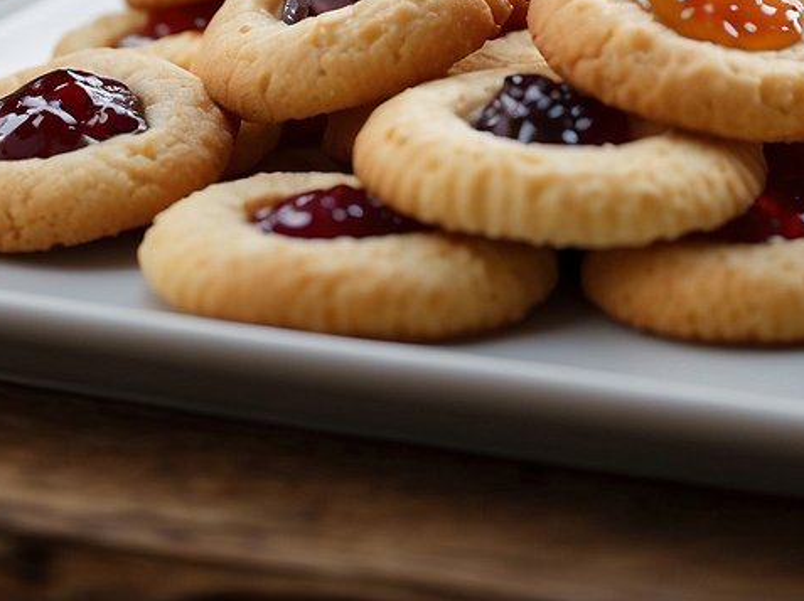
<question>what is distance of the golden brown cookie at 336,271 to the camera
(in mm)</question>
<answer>502 millimeters</answer>
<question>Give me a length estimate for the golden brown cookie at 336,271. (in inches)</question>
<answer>2.4 inches</answer>
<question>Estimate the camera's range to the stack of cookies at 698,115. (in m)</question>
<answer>0.513 meters</answer>
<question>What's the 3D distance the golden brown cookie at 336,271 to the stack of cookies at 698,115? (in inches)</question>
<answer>2.3 inches</answer>
